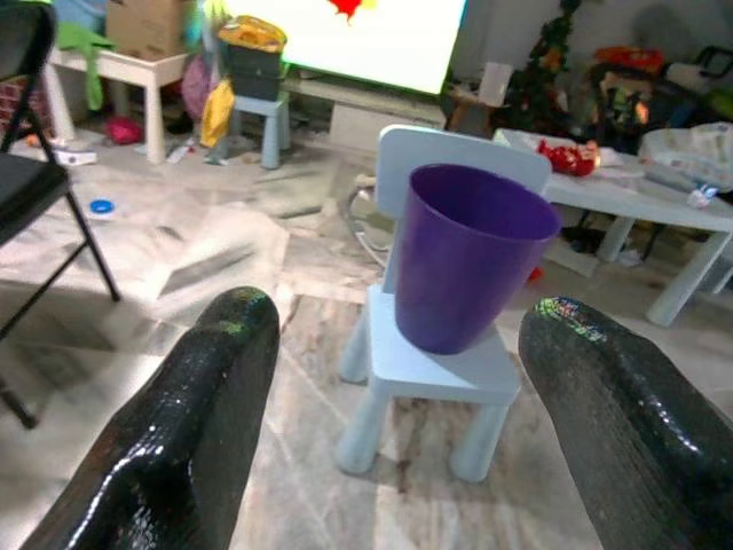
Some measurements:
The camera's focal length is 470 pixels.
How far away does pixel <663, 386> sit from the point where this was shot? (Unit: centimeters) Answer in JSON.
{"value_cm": 7}

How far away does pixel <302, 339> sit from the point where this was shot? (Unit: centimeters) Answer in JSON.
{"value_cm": 127}

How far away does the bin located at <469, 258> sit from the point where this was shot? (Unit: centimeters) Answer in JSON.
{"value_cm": 80}

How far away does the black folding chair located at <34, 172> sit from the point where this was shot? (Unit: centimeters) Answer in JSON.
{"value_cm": 98}

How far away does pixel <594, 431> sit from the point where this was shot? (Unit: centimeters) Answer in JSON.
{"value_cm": 7}

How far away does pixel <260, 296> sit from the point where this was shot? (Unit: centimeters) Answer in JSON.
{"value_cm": 10}

